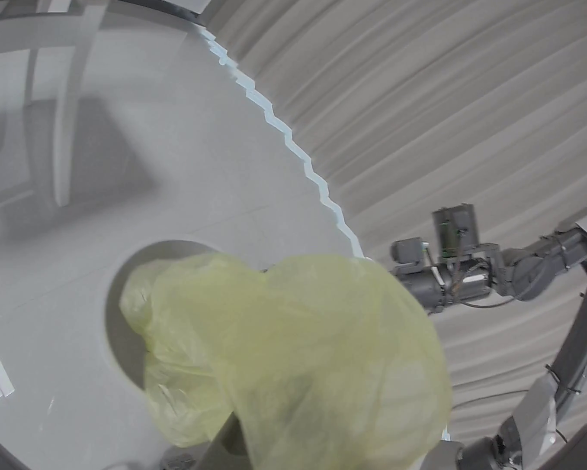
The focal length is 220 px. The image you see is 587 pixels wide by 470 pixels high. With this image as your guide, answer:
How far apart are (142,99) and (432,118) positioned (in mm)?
1304

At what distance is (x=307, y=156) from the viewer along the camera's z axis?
4.568 ft

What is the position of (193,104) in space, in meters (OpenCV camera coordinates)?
(-0.424, -0.578, 0.846)

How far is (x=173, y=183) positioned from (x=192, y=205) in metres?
0.090

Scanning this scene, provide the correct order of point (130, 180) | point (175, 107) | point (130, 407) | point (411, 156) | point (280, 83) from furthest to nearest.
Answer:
point (280, 83) → point (411, 156) → point (175, 107) → point (130, 180) → point (130, 407)

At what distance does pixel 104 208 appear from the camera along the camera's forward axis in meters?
0.411

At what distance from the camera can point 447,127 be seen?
95.1 cm

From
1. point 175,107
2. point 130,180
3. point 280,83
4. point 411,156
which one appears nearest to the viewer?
point 130,180

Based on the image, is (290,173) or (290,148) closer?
(290,173)

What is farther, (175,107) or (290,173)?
(290,173)

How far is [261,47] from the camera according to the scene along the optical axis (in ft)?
4.011

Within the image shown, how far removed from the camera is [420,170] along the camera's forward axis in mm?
1092

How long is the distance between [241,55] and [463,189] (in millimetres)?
1632

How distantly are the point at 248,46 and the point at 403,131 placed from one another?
1.167 metres

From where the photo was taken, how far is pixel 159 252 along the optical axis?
0.267 meters

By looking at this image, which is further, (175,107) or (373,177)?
(373,177)

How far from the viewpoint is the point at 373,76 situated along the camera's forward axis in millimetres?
1029

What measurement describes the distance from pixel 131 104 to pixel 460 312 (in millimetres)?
1870

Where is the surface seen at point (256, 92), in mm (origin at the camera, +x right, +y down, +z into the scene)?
(-234, -962, 1353)

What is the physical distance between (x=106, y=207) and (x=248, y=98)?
1.190 metres

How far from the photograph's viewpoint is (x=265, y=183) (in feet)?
3.122

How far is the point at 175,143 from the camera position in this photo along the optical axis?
668 mm

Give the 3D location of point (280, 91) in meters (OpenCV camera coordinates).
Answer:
(-0.075, -0.941, 1.335)
